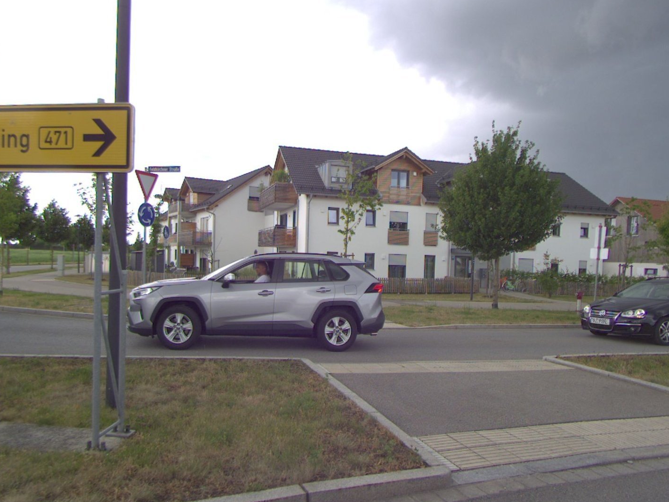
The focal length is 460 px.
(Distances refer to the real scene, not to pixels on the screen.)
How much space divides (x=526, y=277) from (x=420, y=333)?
24.8 meters

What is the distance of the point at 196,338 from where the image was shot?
7.57m

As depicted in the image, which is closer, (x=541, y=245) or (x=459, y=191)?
(x=459, y=191)

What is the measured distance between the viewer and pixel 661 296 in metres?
11.2

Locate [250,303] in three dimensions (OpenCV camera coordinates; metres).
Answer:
(-1.41, 0.84, 7.67)

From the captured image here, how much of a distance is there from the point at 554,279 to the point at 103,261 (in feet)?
106

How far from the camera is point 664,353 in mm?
8250

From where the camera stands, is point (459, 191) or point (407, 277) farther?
point (407, 277)

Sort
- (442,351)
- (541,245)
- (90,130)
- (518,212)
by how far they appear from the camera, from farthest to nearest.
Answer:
1. (541,245)
2. (518,212)
3. (442,351)
4. (90,130)

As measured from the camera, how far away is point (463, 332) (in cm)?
1062

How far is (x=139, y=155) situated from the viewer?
315 centimetres

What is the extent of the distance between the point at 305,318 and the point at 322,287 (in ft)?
1.95

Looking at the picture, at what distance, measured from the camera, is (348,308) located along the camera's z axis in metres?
8.08

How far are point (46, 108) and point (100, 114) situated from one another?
0.41 m

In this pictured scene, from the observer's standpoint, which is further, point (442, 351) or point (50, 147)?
point (442, 351)

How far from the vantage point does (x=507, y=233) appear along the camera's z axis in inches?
709

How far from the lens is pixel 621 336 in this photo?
11.1 metres

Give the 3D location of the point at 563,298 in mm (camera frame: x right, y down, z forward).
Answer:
(12207, 2478, 25852)

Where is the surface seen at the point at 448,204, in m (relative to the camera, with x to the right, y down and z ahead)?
(4.76, -1.87, 19.97)

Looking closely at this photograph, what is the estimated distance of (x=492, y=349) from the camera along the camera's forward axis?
28.4ft

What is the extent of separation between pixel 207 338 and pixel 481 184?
534 inches

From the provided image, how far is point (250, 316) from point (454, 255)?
1216 inches

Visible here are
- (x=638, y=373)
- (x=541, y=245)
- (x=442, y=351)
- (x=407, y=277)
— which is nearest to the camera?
(x=638, y=373)
